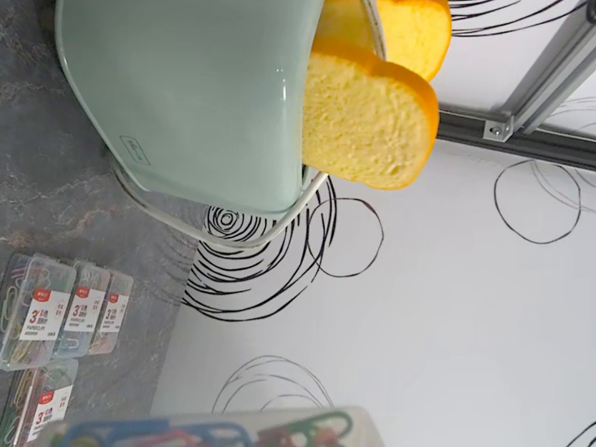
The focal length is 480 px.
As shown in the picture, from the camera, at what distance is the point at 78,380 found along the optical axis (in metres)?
0.430

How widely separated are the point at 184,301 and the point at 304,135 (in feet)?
1.608

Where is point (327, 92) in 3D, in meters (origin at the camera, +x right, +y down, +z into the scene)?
(0.015, -0.074, 0.297)

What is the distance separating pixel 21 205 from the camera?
0.957ft

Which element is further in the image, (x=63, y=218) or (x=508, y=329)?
(x=508, y=329)

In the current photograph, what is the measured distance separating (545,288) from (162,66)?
674 mm

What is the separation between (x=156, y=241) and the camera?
544 mm

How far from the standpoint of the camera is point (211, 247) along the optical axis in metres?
0.776

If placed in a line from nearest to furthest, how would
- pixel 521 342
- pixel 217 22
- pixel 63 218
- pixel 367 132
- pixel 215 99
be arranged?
pixel 217 22
pixel 215 99
pixel 367 132
pixel 63 218
pixel 521 342

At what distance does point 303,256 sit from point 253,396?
0.694ft

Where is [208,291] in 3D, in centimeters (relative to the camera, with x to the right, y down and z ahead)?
(-14.8, 10.2, 75.7)

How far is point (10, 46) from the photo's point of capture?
24.9cm

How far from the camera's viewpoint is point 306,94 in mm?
305

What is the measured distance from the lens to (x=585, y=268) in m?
0.770

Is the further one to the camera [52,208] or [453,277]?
[453,277]

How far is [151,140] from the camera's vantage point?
1.078 ft

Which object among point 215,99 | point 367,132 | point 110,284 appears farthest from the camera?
point 110,284

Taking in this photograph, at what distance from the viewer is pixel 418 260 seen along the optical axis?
772 mm

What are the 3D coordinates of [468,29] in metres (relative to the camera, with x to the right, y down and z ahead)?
(0.200, -0.224, 0.627)

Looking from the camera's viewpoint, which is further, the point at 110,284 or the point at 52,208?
the point at 110,284

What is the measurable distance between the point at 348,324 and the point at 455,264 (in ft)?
0.589

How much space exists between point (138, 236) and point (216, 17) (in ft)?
0.955

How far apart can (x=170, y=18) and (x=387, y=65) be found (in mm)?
123
